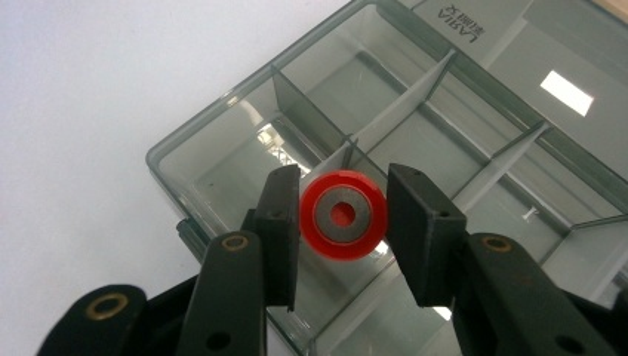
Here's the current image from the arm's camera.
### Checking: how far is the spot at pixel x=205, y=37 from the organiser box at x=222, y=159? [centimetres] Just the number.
8.0

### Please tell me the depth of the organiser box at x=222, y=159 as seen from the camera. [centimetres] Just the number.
16.4

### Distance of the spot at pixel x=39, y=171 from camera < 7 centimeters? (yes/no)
no

